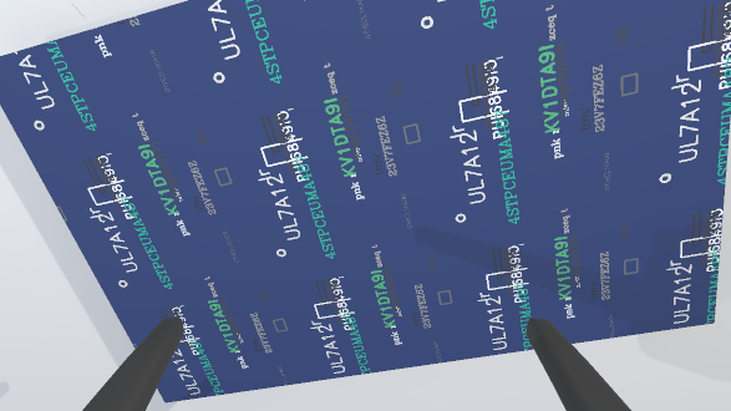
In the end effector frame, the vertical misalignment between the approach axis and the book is 9 mm up.
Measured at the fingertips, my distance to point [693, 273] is 157 mm.
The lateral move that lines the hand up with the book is 14 mm to the right.
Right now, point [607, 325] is 146 mm from the gripper tips.
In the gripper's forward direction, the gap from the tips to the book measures 80 mm.
